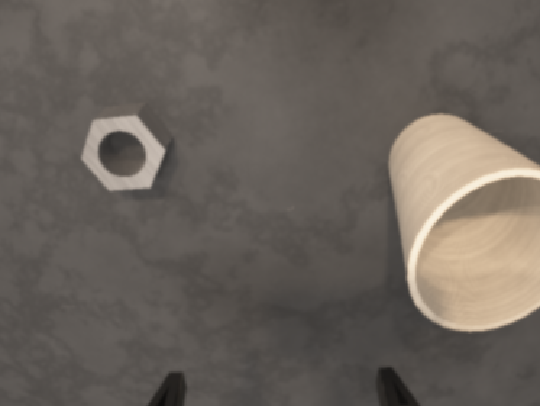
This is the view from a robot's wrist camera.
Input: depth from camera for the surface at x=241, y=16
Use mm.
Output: 214 mm
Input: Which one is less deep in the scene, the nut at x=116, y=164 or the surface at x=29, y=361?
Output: The nut at x=116, y=164
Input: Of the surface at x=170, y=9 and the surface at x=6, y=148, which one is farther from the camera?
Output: The surface at x=6, y=148
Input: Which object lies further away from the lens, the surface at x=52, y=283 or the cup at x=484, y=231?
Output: The surface at x=52, y=283
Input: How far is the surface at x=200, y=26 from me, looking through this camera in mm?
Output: 216 mm
